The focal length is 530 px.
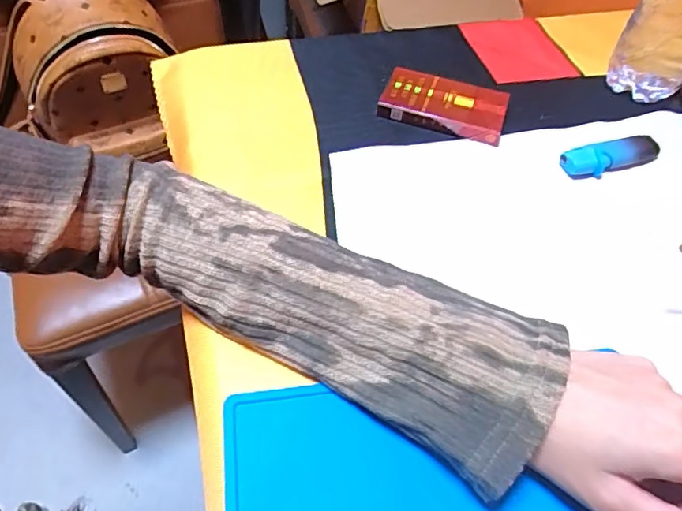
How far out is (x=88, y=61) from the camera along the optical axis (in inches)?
22.84

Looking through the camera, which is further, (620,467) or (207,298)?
(207,298)

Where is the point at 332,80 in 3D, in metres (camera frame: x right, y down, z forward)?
(-0.008, -0.161, 0.484)

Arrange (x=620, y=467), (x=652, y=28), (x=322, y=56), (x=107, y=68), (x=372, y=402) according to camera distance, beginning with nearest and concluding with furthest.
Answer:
(x=620, y=467) → (x=372, y=402) → (x=652, y=28) → (x=322, y=56) → (x=107, y=68)

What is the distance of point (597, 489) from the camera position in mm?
233

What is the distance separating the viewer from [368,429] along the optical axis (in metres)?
0.279

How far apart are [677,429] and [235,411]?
0.207 meters

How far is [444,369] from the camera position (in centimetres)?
25.7

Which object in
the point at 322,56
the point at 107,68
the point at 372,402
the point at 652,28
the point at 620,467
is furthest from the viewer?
the point at 107,68

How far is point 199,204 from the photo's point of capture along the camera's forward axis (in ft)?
0.975

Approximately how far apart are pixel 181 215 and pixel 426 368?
0.156m

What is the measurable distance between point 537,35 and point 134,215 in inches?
16.66

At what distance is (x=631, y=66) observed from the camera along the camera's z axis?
0.459 meters

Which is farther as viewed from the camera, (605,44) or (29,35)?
(29,35)

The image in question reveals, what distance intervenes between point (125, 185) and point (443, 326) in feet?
0.620

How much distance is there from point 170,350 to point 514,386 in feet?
3.007

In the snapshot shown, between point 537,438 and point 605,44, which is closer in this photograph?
point 537,438

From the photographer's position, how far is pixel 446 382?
258 mm

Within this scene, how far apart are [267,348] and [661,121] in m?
0.384

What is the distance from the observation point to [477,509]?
25.6cm

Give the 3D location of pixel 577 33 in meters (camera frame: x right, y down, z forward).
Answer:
(0.242, -0.228, 0.540)

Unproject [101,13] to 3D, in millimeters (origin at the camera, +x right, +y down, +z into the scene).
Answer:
(-273, -276, 599)

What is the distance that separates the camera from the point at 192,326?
1.049ft
